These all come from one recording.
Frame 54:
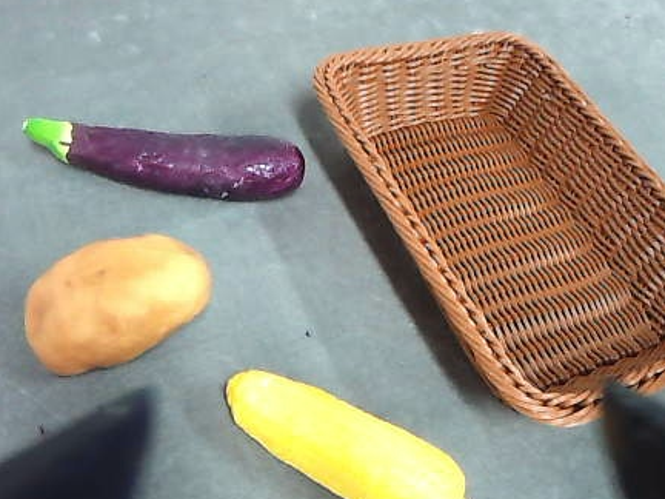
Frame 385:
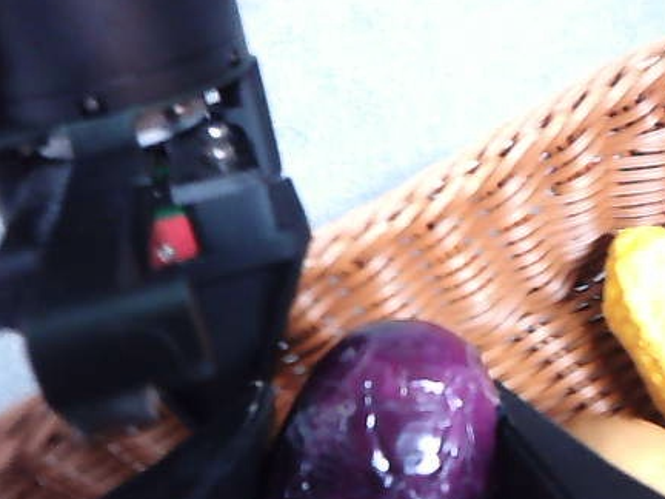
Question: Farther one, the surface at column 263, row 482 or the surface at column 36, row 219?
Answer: The surface at column 36, row 219.

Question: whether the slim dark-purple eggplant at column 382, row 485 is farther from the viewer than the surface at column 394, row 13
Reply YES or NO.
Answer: NO.

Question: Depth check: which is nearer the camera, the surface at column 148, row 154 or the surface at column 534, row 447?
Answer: The surface at column 534, row 447.

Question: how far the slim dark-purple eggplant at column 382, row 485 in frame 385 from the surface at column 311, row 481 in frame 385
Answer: Around 1.1 centimeters.

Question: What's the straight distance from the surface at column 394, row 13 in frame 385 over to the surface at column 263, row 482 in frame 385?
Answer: Around 27.7 centimeters.

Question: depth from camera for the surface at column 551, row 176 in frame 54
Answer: Around 52.0 centimeters.

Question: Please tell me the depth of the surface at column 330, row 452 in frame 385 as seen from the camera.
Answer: Around 10.0 centimeters.

